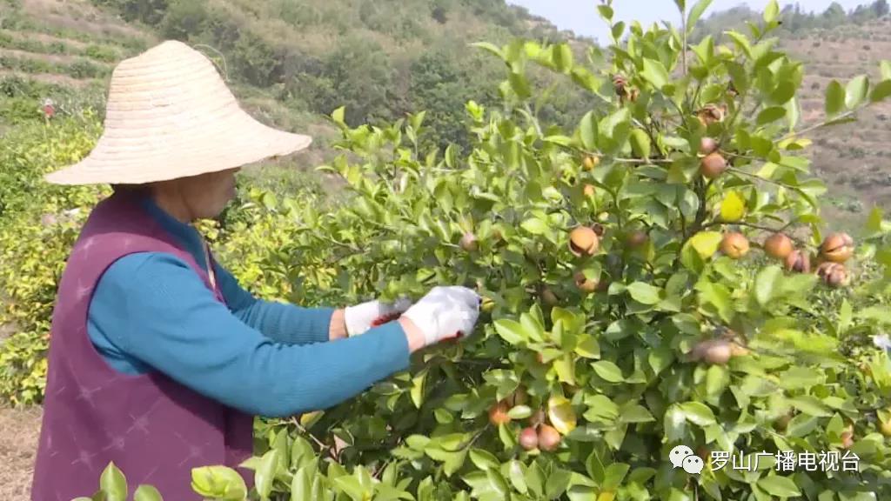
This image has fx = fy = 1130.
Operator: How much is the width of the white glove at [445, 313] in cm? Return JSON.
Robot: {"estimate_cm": 11}
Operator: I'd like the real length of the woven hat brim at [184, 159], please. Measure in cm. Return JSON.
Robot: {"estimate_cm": 40}
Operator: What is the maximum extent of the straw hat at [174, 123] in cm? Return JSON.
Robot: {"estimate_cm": 41}
